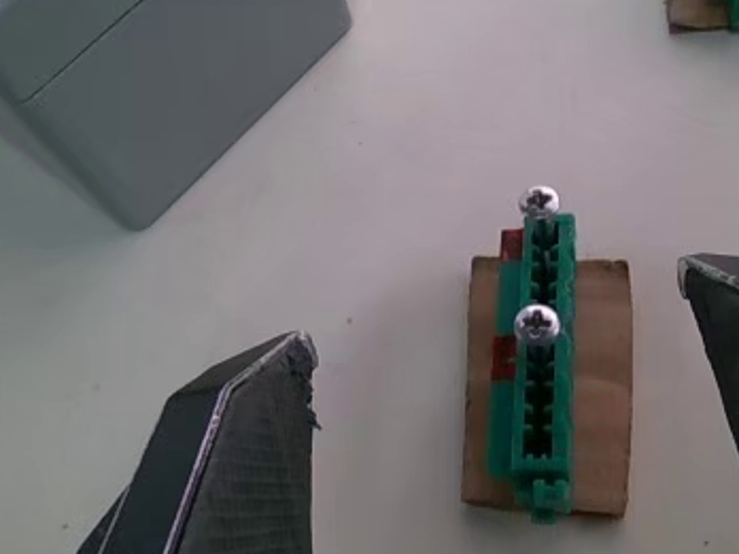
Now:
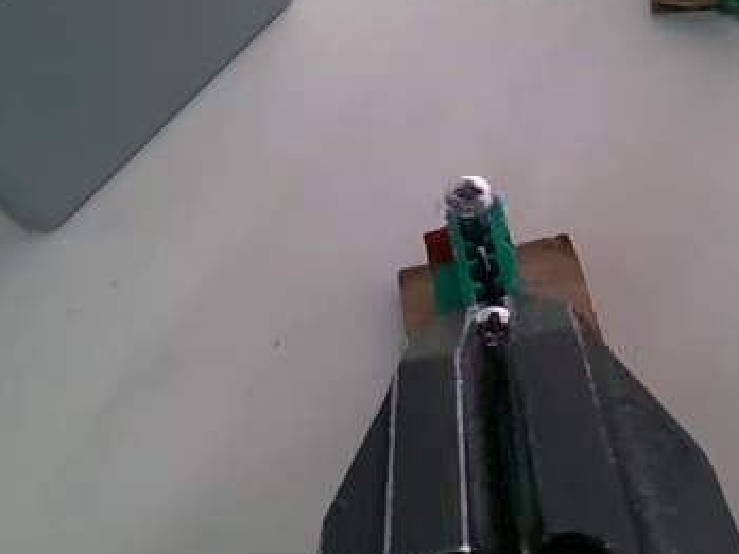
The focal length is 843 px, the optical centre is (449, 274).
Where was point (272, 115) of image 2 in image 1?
[338, 126]
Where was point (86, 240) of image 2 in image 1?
[177, 235]
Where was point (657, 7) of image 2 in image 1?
[674, 28]
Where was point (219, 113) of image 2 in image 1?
[291, 125]
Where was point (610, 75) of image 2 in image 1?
[635, 88]
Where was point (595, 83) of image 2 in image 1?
[622, 96]
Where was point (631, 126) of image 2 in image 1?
[655, 132]
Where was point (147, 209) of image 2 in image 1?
[231, 207]
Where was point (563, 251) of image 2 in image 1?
moved
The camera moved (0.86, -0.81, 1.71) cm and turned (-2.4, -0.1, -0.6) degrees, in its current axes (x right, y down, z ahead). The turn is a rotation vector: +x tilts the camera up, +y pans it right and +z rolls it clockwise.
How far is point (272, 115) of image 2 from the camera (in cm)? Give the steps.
Same point in image 1: (338, 126)
Lens distortion: small
With the camera's turn undone = (338, 126) rotated by (2.4, 0.1, 0.6) degrees = (340, 88)
Shift in x = 340 − 272 = 68 px
Pixels from centre = 340 − 449 = -109 px
Depth = (focal length × move right − pixels from centre × move ahead) / shift = (843 × 0.86 − (-109) × 1.71) / 68 = (724.98 − (-186.39)) / 68 = 911.37 / 68 = 13.4 cm
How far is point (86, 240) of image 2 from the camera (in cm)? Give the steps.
Same point in image 1: (177, 235)
Lens distortion: small
With the camera's turn undone = (177, 235) rotated by (2.4, 0.1, 0.6) degrees = (178, 197)
Shift in x = 178 − 86 = 92 px
Pixels from centre = 178 − 449 = -271 px
Depth = (focal length × move right − pixels from centre × move ahead) / shift = (843 × 0.86 − (-271) × 1.71) / 92 = (724.98 − (-463.41)) / 92 = 1188.39 / 92 = 12.9 cm
